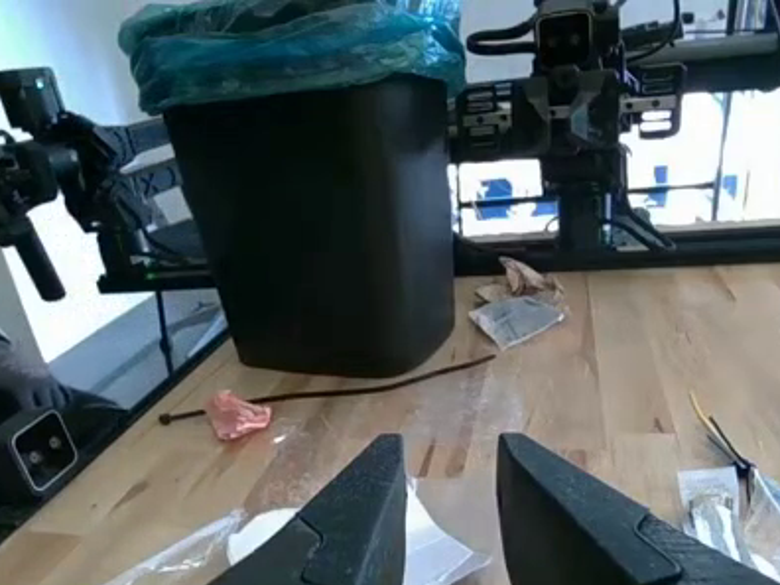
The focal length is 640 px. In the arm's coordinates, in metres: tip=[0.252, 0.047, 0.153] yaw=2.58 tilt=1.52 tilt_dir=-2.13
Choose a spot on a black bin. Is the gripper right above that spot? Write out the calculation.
Black bin: at (324, 235)
Where the gripper would land: below the image
Offset right in the image ≈ -0.070 m
Offset up in the image ≈ 0.380 m
Image right, in the arm's axes = (cos(yaw), sin(yaw)) = (cos(2.58), sin(2.58)) = (-0.846, 0.533)
Image up, in the arm's axes = (-sin(yaw), cos(yaw)) = (-0.533, -0.846)
Move = offset right · image right + offset up · image up = -0.070 · (-0.846, 0.533) + 0.380 · (-0.533, -0.846) = (-0.143, -0.359) m
Goal = tip + move = (0.252, 0.047) + (-0.143, -0.359) = (0.109, -0.312) m
Length of the move = √((-0.143)² + (-0.359)²) = 0.386 m
Lined up (within 0.02 m)? 0.386 ≥ 0.02, so no
